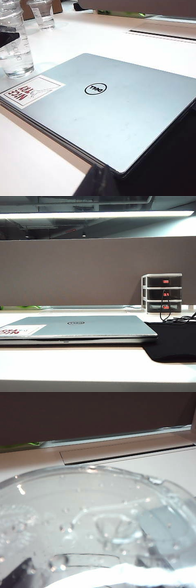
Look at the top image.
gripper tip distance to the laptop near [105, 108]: 27.4 centimeters
